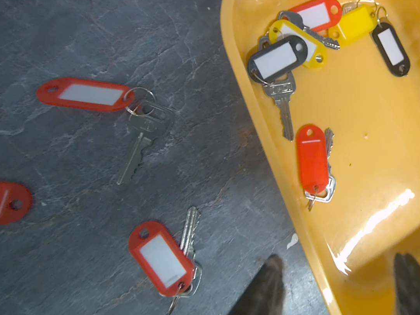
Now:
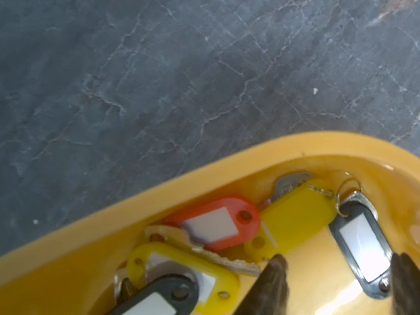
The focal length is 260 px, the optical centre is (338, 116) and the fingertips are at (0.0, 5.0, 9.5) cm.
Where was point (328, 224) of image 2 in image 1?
[370, 32]
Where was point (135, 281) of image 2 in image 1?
[272, 41]
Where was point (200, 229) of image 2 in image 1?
[307, 19]
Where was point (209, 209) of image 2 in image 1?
[314, 4]
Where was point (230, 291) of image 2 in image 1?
[322, 57]
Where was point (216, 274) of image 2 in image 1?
[315, 44]
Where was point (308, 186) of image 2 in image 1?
[362, 7]
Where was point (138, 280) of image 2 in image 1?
[274, 40]
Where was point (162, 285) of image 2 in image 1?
[290, 39]
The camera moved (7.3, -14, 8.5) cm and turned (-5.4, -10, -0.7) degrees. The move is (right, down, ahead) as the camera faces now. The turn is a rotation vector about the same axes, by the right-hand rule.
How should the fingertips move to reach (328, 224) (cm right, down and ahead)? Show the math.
Match in image 1: (370, 32)
Lens distortion: small
Without the rotation = (370, 32) rotated by (5.4, 10, 0.7) degrees = (421, 1)
Shift in y = 1 - 224 = -223 px
Pixels from centre = 1 - 116 = -115 px
Depth = (focal length * move down - pixels from centre * move ahead) / shift = (260 * (-14) - (-115) * 8.5) / (-223) = (-3640 - (-977.5)) / (-223) = -2662.5 / (-223) = 11.9 cm
Right of the camera ~ -0.5 cm
Down from the camera ~ 4.6 cm
Offset = (right, down, depth) - fingertips = (-0.5, 4.6, 11.9) - (0.0, 5.0, 9.5) = (-0.5, -0.4, 2.4) cm
Between the fingers? no
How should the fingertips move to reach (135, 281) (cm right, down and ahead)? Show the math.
Match in image 1: (272, 41)
Lens distortion: small
Without the rotation = (272, 41) rotated by (5.4, 10, 0.7) degrees = (318, 16)
Shift in y = 16 - 281 = -265 px
Pixels from centre = 16 - 116 = -100 px
Depth = (focal length * move down - pixels from centre * move ahead) / shift = (260 * (-14) - (-100) * 8.5) / (-265) = (-3640 - (-850)) / (-265) = -2790 / (-265) = 10.5 cm
Right of the camera ~ -8.2 cm
Down from the camera ~ 6.2 cm
Offset = (right, down, depth) - fingertips = (-8.2, 6.2, 10.5) - (0.0, 5.0, 9.5) = (-8.2, 1.2, 1.0) cm
Between the fingers? no
